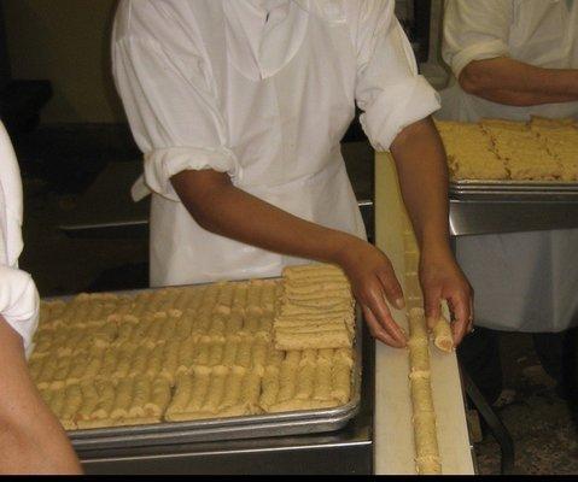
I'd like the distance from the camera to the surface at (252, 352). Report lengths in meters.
1.952
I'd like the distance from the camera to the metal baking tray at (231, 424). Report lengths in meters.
1.772
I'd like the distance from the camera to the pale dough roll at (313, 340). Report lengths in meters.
1.910
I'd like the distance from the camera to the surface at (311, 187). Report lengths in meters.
2.321
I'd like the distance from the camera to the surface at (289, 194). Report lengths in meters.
2.298
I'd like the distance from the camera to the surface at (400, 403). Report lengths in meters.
1.789
